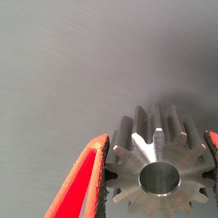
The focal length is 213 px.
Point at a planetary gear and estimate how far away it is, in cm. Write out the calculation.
Location: (159, 170)
Opposite edges: (106, 161), (213, 159)
Apparent size = √((213 − 106)² + (161 − 159)²) = 107 px
Actual size ≈ 3.9 cm
Depth = focal length × actual size ÷ apparent size = 213 × 3.9 ÷ 107 = 7.8 cm
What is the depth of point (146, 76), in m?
0.125
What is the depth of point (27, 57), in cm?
12.5
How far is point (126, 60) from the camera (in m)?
0.123
